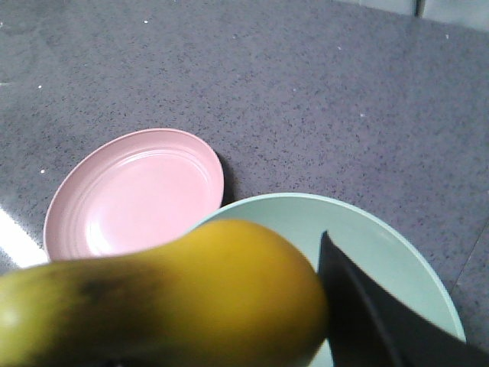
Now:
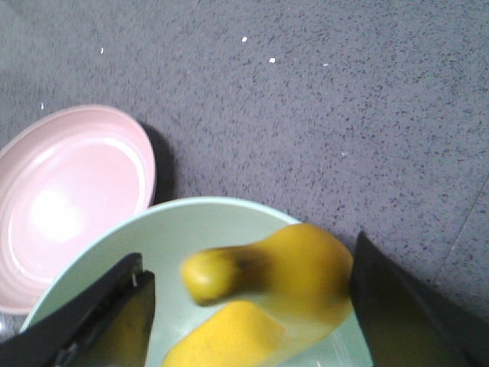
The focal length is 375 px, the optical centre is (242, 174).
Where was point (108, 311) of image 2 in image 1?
on the gripper
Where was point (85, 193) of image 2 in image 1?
[155, 196]
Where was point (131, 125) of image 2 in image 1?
[201, 145]
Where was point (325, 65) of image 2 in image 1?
[362, 115]
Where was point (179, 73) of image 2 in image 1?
[238, 109]
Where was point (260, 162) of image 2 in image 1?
[309, 184]
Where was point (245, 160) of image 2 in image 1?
[296, 182]
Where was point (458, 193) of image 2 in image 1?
[471, 217]
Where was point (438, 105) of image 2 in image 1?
[453, 152]
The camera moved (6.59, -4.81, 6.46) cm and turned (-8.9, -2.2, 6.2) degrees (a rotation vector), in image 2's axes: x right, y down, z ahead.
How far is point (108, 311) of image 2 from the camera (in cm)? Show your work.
In image 1: it moves with the camera, so can't triangulate
Estimated depth ≈ 8.5 cm
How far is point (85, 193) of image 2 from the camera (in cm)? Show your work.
In image 1: (155, 196)
Lens distortion: small
Without the rotation = (155, 196) rotated by (8.9, 2.2, -6.2) degrees = (170, 146)
Parallax in x = 170 − 85 = 85 px
Pixels from centre = 170 − 242 = -72 px
Depth = (focal length × move right − pixels from centre × move ahead) / parallax = (375 × 6.59 − (-72) × 6.46) / 85 = (2471.25 − (-465.12)) / 85 = 2936.37 / 85 = 34.5 cm
